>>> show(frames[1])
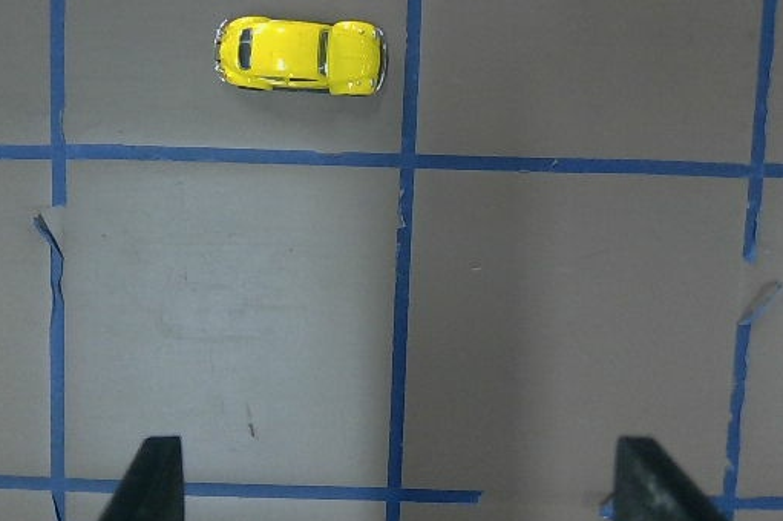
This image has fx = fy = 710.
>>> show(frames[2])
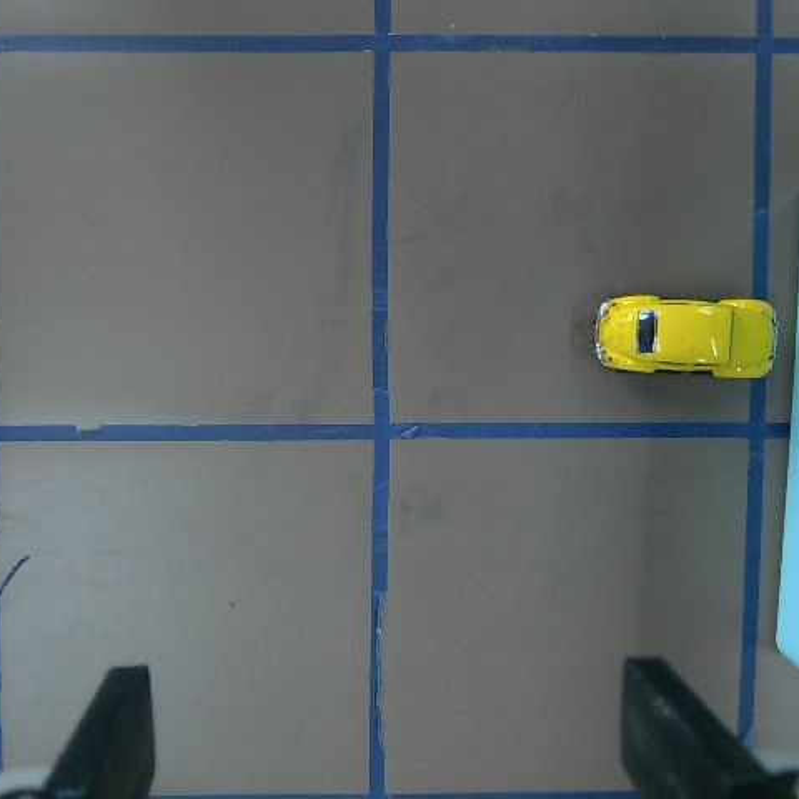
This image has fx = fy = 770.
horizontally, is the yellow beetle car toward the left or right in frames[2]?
right
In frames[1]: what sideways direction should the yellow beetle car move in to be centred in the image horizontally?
right
